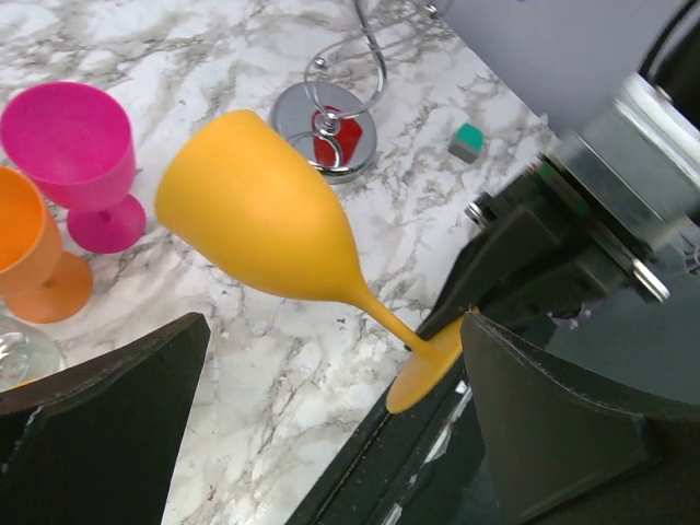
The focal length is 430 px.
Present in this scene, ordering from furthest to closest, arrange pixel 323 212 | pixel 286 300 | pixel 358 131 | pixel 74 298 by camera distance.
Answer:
pixel 358 131
pixel 286 300
pixel 74 298
pixel 323 212

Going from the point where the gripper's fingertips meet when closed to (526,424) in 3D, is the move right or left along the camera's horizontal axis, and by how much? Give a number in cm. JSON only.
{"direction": "right", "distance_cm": 4.5}

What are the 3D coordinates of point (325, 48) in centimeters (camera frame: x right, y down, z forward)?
(-4.1, -31.7, 61.7)

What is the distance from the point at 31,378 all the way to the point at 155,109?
33.3 centimetres

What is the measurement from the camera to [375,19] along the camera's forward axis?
67.6 cm

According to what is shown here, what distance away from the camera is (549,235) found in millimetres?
180

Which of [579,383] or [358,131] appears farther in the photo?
[358,131]

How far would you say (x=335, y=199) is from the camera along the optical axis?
0.234 m

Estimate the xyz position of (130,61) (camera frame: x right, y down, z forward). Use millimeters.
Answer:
(-271, -250, 515)

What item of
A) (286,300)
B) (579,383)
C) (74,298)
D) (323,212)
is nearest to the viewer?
(579,383)

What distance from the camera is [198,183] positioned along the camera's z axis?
0.210m

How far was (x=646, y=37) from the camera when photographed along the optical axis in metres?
0.605

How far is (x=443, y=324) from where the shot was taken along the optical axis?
0.240 metres

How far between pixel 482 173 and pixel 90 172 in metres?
0.518

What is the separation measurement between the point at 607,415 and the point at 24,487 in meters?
0.091

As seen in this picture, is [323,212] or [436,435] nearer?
[323,212]

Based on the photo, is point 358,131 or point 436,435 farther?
point 358,131

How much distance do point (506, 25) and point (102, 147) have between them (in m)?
0.651

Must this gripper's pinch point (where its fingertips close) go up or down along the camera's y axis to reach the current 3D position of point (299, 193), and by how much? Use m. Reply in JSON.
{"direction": "up", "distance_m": 0.057}

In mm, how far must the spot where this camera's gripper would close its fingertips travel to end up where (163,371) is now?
57

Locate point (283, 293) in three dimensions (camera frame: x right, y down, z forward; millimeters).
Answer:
(-38, 14, 234)

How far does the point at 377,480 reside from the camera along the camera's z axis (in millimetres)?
471

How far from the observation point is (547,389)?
85 millimetres

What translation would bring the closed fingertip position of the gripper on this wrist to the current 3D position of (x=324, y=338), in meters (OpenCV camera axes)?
(-0.027, 0.063, 0.348)

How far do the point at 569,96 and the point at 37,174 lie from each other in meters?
0.762

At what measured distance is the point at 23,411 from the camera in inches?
2.67

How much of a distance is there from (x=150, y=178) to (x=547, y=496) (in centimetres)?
50.1
